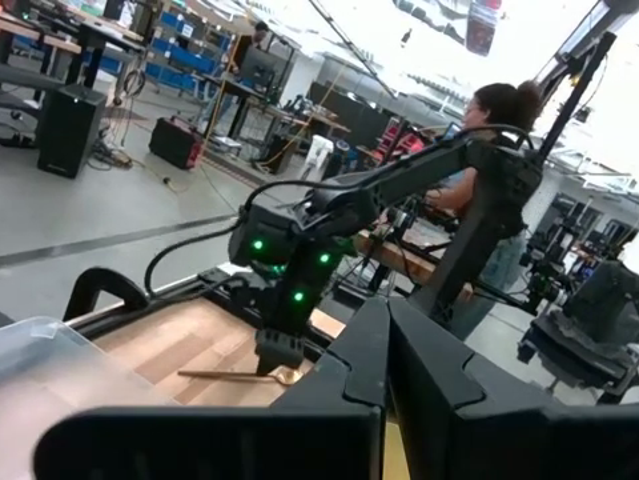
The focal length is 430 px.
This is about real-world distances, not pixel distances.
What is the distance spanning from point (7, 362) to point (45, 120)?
335.2 cm

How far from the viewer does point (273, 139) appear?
5.91 metres

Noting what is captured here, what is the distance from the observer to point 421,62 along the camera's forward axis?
5.15 meters

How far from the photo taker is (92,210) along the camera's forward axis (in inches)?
117.69

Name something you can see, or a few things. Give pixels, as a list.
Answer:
- person [495,114]

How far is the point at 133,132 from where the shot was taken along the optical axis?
516.9 cm

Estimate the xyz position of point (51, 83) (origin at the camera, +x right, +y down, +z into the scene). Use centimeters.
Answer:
(-203.0, -118.7, 340.4)

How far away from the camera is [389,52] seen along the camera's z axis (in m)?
5.24

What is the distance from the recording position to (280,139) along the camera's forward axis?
5.89 meters

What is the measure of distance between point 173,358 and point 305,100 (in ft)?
17.58

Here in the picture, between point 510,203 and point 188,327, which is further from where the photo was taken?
point 188,327

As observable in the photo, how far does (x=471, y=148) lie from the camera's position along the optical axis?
0.53 m

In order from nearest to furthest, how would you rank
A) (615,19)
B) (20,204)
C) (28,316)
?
(28,316), (615,19), (20,204)

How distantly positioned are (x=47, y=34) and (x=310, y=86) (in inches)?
119.48

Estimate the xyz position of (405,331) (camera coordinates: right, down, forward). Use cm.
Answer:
(1.7, 1.8, 8.4)

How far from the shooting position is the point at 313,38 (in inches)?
214.52

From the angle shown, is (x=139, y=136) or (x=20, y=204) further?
(x=139, y=136)

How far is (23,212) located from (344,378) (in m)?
3.06
